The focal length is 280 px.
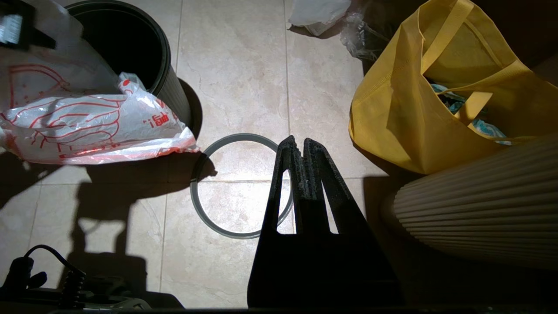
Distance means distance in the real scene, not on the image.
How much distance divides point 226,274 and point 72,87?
0.467 metres

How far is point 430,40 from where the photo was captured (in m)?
0.502

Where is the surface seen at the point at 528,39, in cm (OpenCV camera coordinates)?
(55.3, -26.3, 61.8)

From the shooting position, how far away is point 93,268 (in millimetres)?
635

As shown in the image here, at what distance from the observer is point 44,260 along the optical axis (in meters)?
0.637

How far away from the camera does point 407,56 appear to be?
18.74 inches

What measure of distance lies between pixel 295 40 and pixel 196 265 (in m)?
0.645

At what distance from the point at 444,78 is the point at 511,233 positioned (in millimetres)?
299

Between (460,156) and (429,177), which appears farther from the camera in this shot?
(429,177)

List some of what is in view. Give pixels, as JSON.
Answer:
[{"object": "ring", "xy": [205, 219]}]

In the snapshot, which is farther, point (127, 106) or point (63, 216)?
point (63, 216)

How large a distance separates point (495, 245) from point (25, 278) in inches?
27.36

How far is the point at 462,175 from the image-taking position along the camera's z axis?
415 millimetres

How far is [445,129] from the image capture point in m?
0.420

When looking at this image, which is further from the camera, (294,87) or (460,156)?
(294,87)

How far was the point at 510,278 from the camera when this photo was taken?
652 millimetres

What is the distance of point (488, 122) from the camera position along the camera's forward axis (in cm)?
53.3

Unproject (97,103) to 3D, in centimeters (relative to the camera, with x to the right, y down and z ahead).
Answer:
(-26.1, -7.9, 40.4)
